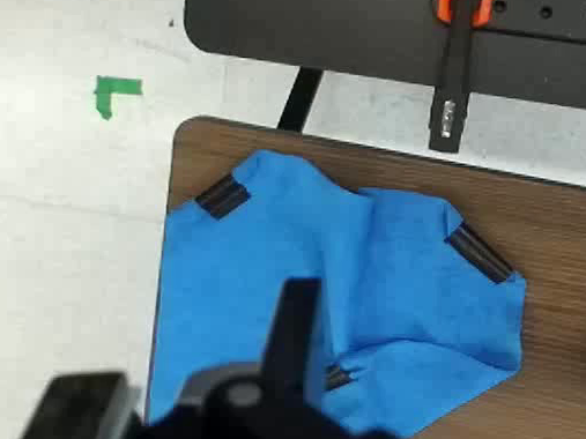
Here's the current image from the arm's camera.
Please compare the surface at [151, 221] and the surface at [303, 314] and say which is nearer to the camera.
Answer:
the surface at [303, 314]
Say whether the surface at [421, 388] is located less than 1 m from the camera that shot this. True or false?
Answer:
true
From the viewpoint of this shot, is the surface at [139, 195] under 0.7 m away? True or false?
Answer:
false
